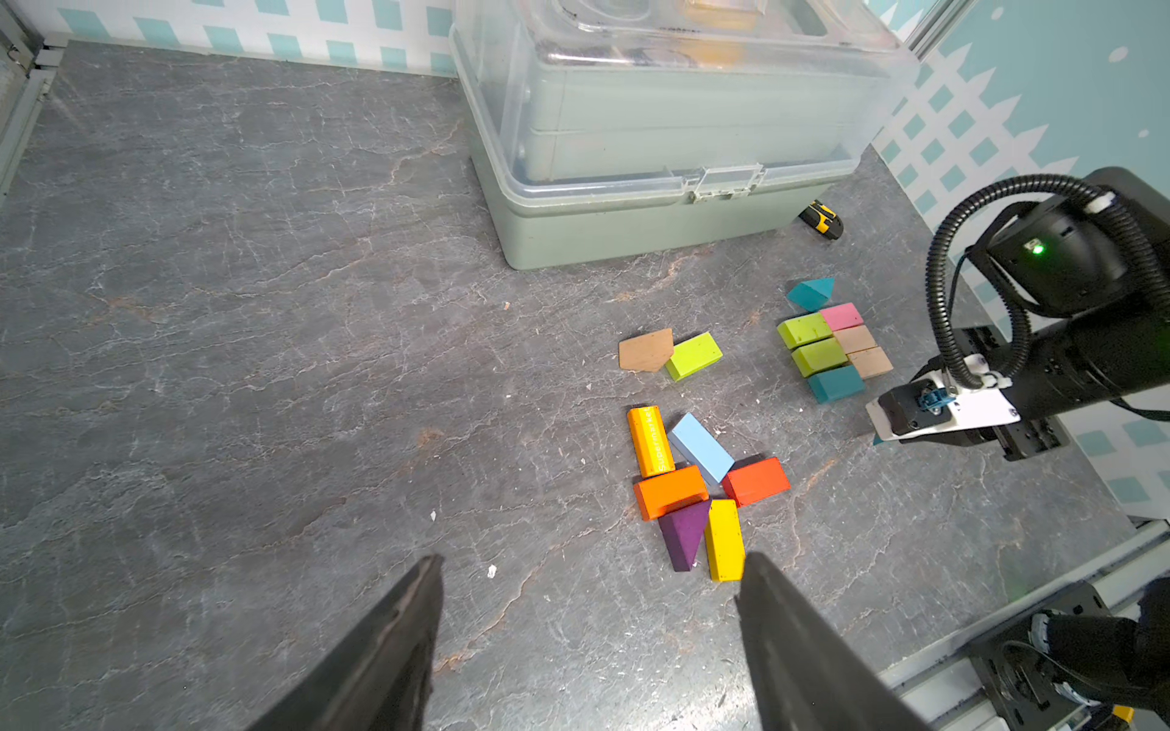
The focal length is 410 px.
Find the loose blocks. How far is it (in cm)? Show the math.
Location: (671, 490)
Edges: (638, 503), (704, 482)
Apparent span = sqrt((704 - 638)**2 + (503 - 482)**2) = 69 px
Physical span ~ 6.2 cm
Depth = focal length * physical span / apparent span = 410 * 6.2 / 69 = 36.8 cm
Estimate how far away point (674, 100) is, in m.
0.321
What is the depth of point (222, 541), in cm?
27.5
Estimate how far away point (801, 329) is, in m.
0.480
